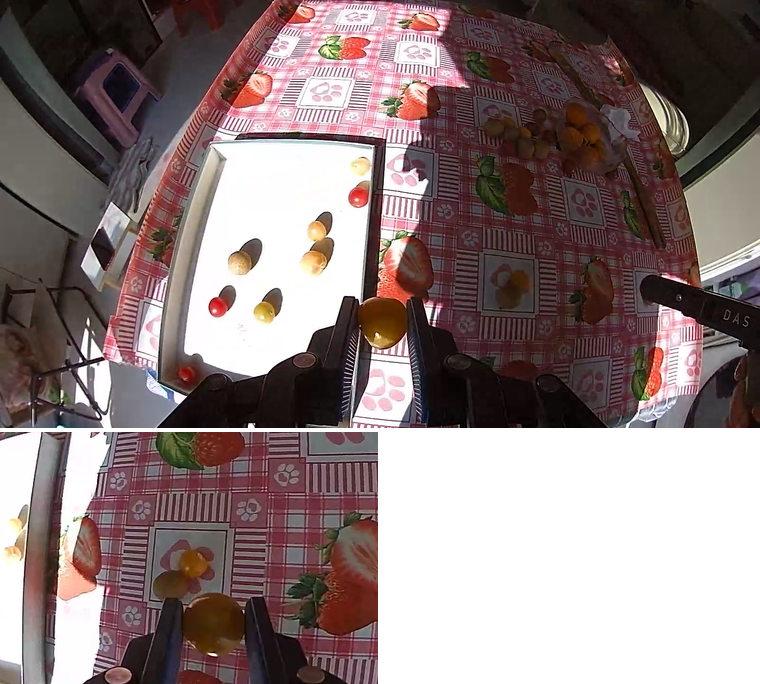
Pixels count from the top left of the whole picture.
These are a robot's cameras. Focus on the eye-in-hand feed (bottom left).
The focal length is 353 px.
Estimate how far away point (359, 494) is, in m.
0.24
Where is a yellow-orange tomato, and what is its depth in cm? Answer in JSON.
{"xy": [213, 624], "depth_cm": 11.8}
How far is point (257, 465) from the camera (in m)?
0.28
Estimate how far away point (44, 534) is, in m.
0.34
